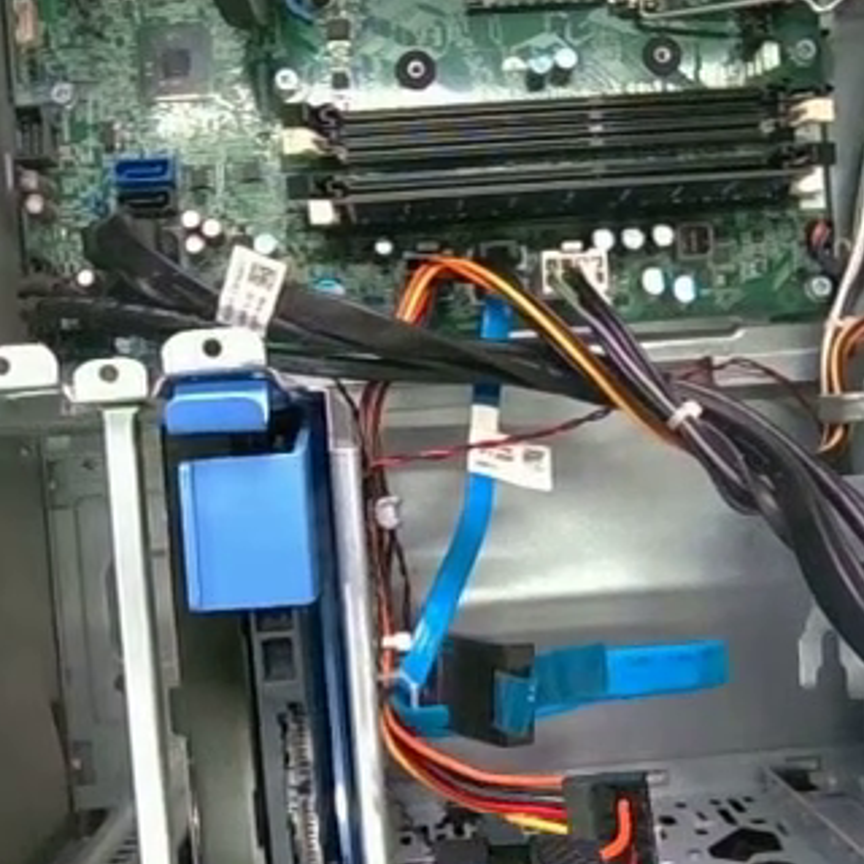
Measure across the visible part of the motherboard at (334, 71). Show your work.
Physical size: about 24.4 cm
Opposite edges: (12, 71), (827, 71)
Size in pixels = 827 - 12 = 815 px
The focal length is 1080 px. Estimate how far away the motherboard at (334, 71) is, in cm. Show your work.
Distance = focal length * physical size / size in pixels = 1080 * 24.4 / 815 = 32.3 cm
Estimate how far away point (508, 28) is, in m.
0.321
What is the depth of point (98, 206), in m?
0.311
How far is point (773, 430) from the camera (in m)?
0.272
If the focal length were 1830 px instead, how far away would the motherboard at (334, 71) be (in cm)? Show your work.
Distance = focal length * physical size / size in pixels = 1830 * 24.4 / 815 = 54.8 cm
